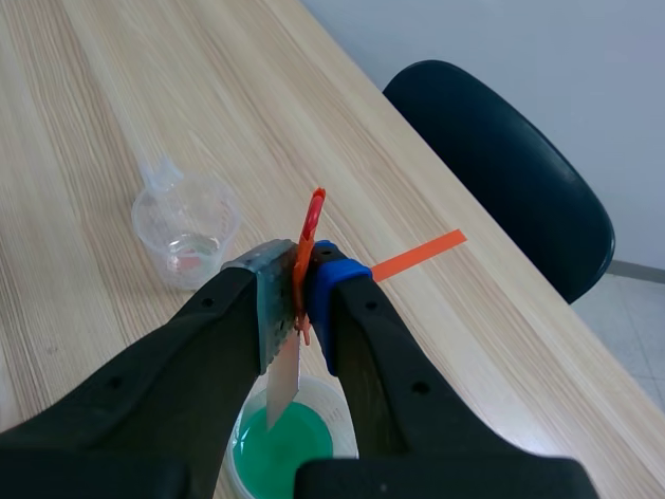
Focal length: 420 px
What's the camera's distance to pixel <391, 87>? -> 673 millimeters.
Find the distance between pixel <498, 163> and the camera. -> 588 millimeters.
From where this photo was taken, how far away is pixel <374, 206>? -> 536 millimeters.
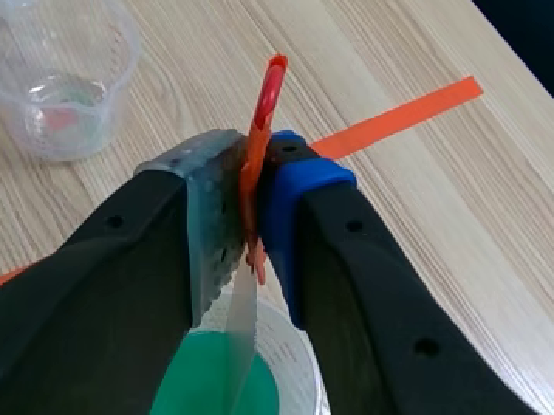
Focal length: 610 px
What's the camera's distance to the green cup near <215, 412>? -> 355 millimeters.
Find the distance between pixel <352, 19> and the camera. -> 513 millimeters.
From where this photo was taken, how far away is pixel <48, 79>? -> 427 millimeters.
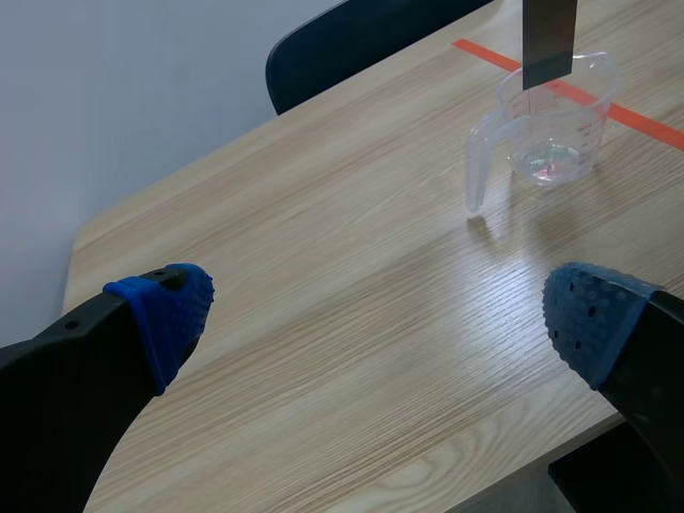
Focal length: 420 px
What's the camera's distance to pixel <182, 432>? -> 353 millimeters.
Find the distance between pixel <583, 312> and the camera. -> 94 millimeters.
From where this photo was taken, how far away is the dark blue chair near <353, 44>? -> 687 millimeters.
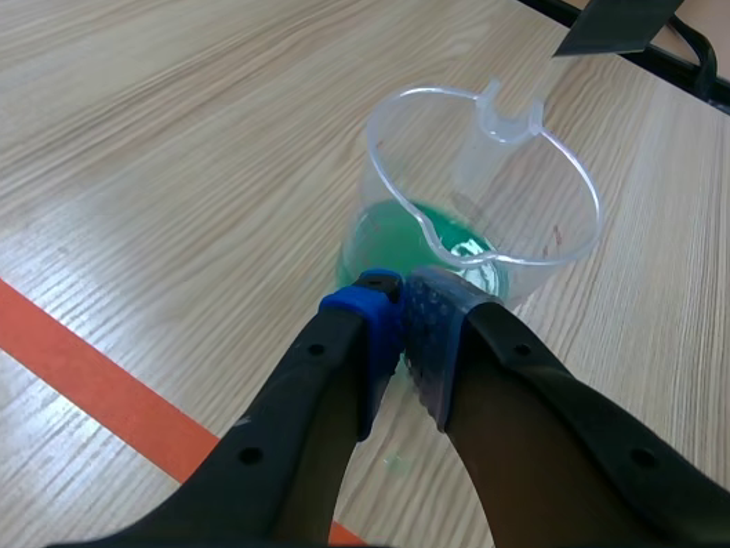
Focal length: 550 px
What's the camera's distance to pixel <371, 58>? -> 392 millimeters.
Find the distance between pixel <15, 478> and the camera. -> 172 millimeters.
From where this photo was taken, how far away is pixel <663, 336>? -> 299 millimeters.
